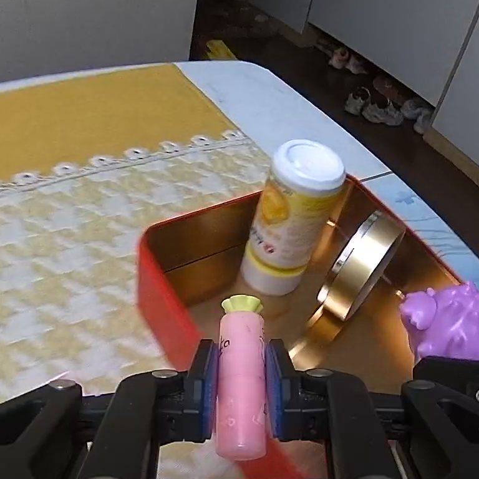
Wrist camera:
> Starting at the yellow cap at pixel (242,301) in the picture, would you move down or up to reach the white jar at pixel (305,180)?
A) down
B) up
B
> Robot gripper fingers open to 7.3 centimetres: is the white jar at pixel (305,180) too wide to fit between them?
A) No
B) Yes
A
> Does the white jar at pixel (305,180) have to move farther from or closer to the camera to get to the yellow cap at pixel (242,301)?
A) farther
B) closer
B
